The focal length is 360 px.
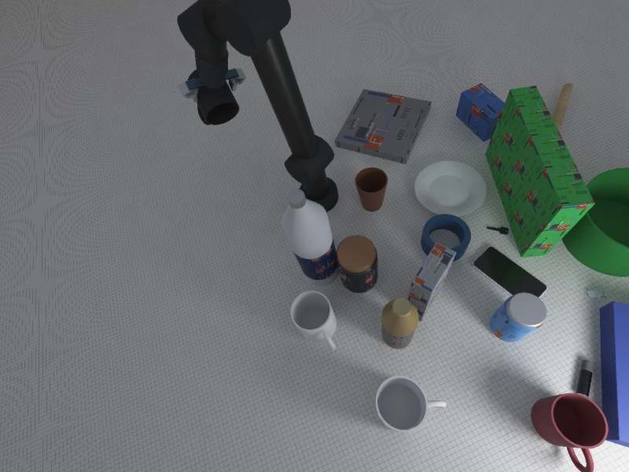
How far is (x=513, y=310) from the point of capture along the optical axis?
0.636 metres

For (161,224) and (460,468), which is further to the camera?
(161,224)

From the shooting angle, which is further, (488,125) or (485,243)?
(488,125)

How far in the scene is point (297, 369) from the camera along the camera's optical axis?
0.764 metres

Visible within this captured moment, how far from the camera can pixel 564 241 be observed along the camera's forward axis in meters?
0.795

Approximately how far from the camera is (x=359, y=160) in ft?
3.300

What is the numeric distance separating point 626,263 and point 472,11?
3.270 ft

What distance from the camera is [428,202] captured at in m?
0.893

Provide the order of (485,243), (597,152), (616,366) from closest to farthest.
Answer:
(616,366) < (485,243) < (597,152)

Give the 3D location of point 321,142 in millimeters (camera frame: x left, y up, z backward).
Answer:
(-17, 210, -803)

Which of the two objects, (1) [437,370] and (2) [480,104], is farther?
(2) [480,104]

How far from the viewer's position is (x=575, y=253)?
30.53 inches

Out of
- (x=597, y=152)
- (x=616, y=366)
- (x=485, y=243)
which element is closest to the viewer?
(x=616, y=366)

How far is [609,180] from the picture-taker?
2.532 feet

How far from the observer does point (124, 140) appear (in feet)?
3.963

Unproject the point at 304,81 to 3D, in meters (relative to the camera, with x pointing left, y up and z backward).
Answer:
(0.033, 0.523, -1.205)

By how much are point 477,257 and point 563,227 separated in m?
0.177

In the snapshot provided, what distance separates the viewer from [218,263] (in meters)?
0.920

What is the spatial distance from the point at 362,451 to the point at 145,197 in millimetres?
888

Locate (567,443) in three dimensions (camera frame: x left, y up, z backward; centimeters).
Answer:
(-40.4, -33.1, -57.0)

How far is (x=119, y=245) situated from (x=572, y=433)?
1.119 meters

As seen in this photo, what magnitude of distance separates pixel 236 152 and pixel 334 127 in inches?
12.23

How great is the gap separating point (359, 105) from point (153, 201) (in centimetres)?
67.7
